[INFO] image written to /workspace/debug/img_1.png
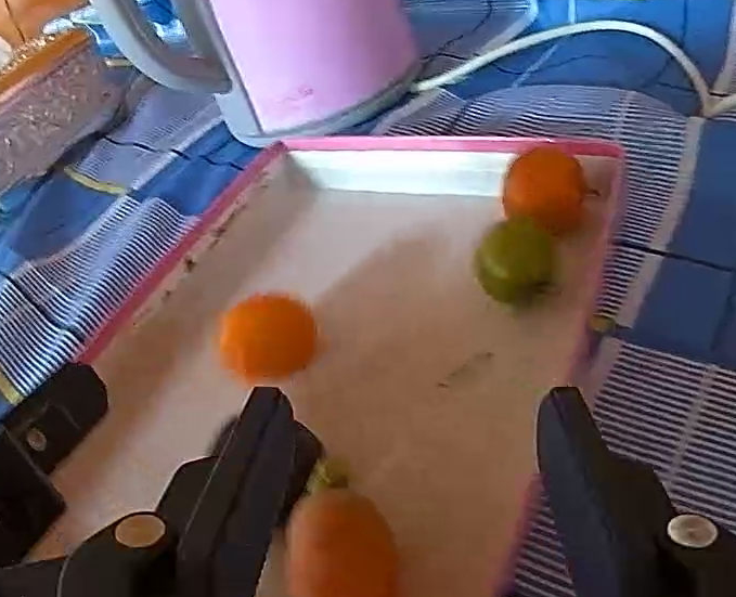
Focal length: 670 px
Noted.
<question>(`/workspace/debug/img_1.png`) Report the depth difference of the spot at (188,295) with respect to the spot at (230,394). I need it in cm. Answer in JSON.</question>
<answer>{"estimate_cm": 4.0}</answer>
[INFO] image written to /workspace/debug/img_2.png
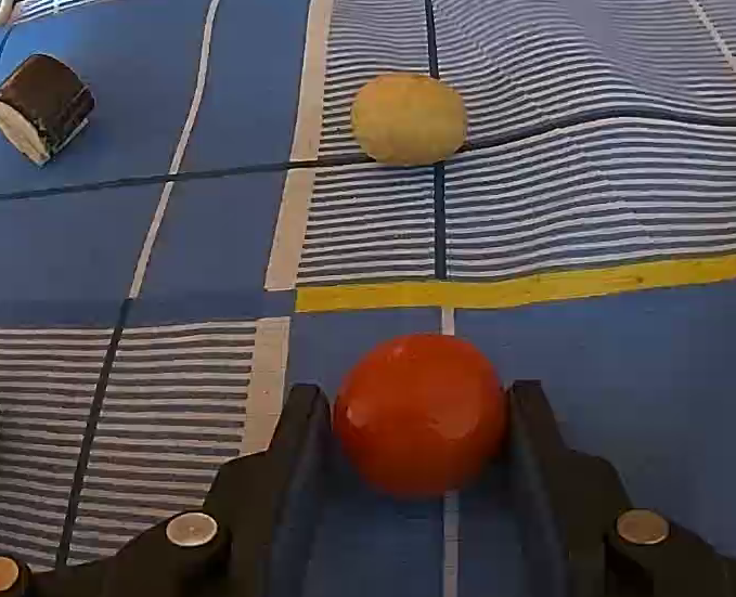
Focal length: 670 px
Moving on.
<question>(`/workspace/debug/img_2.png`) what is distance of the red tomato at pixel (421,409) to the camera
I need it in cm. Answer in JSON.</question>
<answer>{"estimate_cm": 10.8}</answer>
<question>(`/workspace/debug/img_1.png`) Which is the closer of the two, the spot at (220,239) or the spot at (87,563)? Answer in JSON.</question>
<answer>{"estimate": "spot at (87,563)"}</answer>
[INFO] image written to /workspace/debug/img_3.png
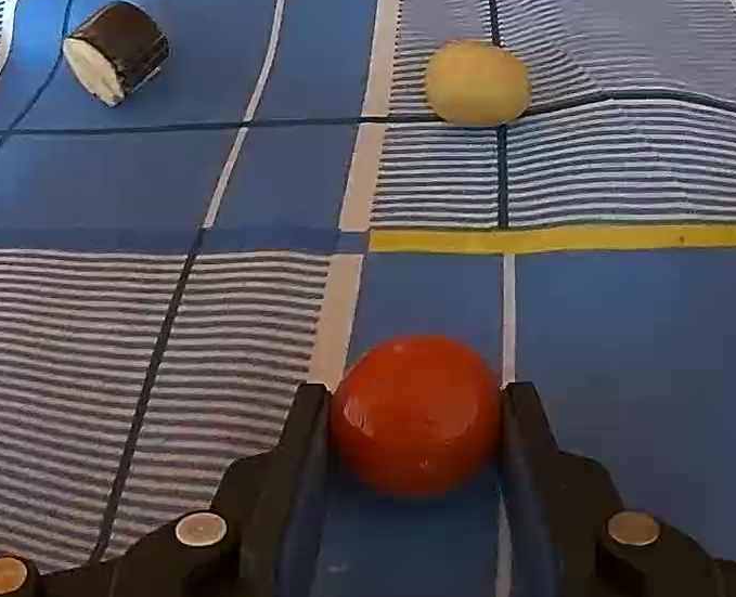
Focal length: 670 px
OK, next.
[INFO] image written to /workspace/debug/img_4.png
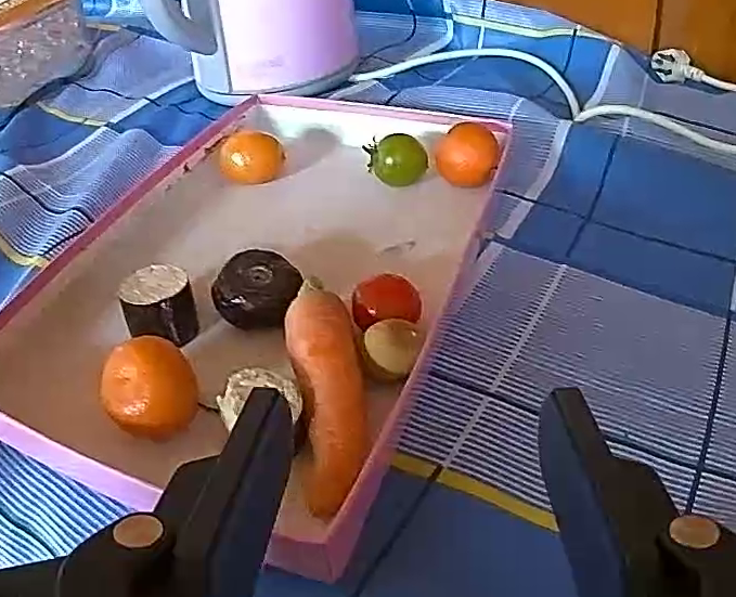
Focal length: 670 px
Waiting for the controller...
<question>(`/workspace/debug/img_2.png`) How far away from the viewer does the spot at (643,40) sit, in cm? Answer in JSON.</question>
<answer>{"estimate_cm": 18.1}</answer>
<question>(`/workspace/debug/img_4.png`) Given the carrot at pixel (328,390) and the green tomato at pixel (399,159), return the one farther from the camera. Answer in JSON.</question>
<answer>{"estimate": "green tomato"}</answer>
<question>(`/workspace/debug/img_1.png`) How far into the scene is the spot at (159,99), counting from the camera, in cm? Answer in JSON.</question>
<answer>{"estimate_cm": 55.4}</answer>
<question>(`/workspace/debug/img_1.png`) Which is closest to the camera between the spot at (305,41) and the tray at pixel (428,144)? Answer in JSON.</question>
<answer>{"estimate": "tray at pixel (428,144)"}</answer>
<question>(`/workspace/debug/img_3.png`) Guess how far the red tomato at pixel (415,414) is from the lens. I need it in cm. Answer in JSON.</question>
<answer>{"estimate_cm": 10.8}</answer>
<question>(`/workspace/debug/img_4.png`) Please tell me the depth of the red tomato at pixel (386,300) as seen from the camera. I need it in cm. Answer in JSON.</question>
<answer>{"estimate_cm": 28.7}</answer>
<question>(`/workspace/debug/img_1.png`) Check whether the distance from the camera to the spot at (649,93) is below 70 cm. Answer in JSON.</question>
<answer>{"estimate": true}</answer>
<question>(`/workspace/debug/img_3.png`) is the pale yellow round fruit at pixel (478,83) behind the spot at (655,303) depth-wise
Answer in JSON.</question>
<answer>{"estimate": true}</answer>
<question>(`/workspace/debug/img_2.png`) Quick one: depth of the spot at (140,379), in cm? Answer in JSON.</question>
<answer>{"estimate_cm": 14.6}</answer>
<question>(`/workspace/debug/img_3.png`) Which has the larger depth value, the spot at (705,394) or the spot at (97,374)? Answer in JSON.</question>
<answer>{"estimate": "spot at (97,374)"}</answer>
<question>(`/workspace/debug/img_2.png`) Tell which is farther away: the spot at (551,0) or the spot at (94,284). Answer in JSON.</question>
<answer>{"estimate": "spot at (551,0)"}</answer>
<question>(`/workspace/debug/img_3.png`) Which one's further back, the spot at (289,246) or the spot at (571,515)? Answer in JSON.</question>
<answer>{"estimate": "spot at (289,246)"}</answer>
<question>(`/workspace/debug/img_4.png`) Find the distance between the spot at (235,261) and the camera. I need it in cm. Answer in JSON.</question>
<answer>{"estimate_cm": 31.0}</answer>
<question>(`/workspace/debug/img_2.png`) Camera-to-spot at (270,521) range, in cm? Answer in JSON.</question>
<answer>{"estimate_cm": 8.5}</answer>
